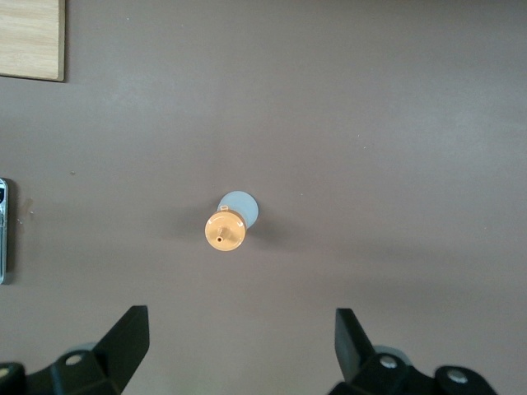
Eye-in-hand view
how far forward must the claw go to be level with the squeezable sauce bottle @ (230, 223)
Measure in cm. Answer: 25.2 centimetres
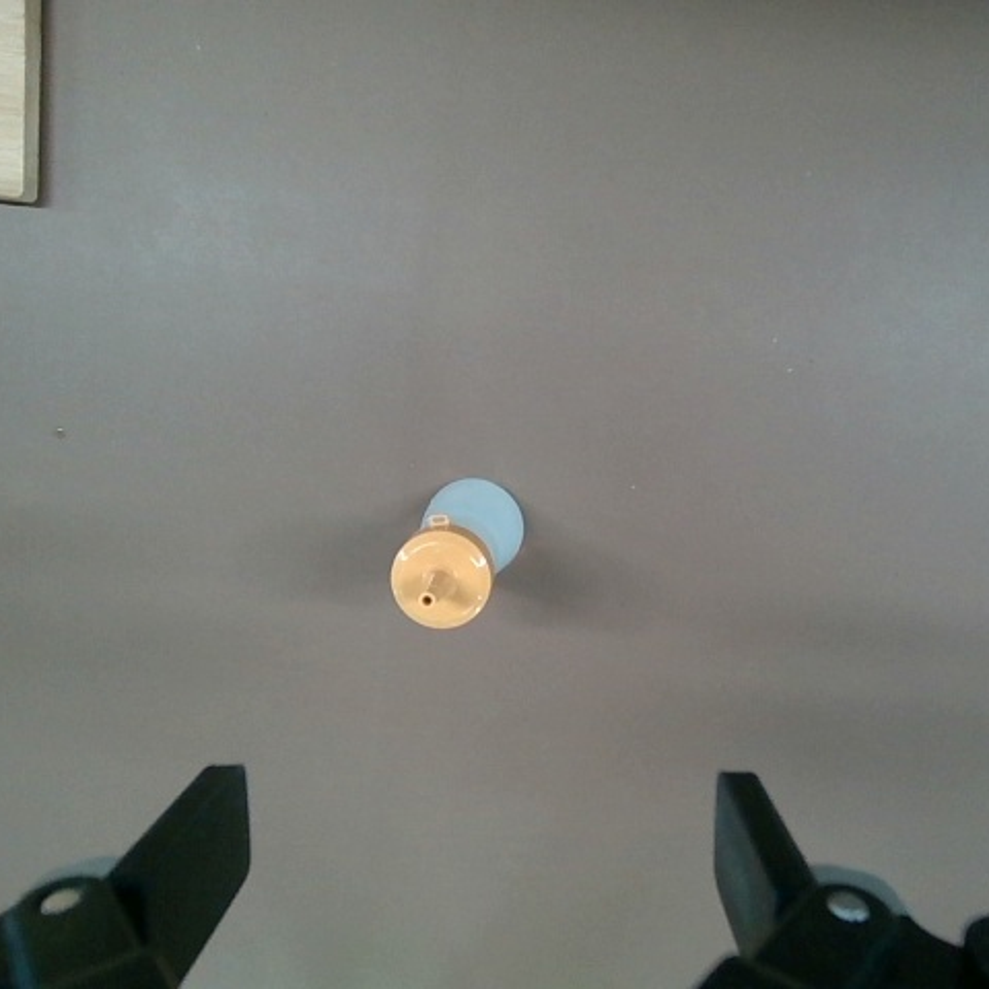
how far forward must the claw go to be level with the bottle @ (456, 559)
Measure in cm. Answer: 25.2 centimetres
